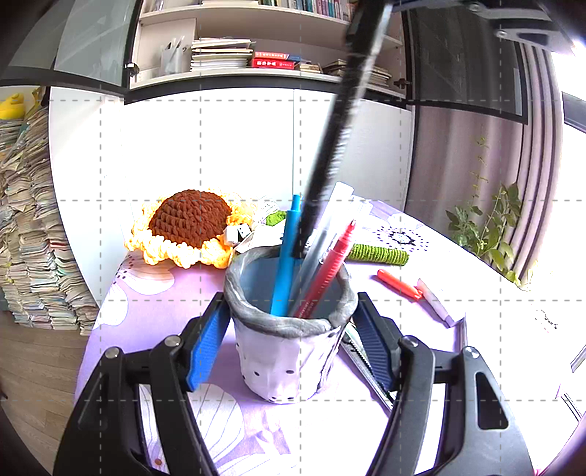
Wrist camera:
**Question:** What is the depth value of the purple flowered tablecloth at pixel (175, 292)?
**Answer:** around 9.3 in

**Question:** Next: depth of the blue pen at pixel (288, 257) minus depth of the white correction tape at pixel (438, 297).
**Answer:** around -3.8 in

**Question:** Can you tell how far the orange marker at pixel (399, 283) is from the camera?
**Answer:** around 9.7 in

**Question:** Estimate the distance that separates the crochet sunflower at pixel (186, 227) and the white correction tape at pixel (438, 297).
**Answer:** around 12.4 in

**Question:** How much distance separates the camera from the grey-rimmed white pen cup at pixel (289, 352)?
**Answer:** around 3.5 in

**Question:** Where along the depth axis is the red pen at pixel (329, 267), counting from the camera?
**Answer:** around 4.1 in

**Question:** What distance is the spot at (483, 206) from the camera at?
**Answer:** around 22.7 in

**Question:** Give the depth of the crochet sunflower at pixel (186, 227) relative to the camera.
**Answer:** around 10.4 in

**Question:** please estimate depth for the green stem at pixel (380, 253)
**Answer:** around 11.5 in

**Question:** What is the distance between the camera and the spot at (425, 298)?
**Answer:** around 9.1 in

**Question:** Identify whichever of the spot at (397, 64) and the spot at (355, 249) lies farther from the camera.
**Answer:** the spot at (397, 64)

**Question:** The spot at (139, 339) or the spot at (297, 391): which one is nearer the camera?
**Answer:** the spot at (297, 391)

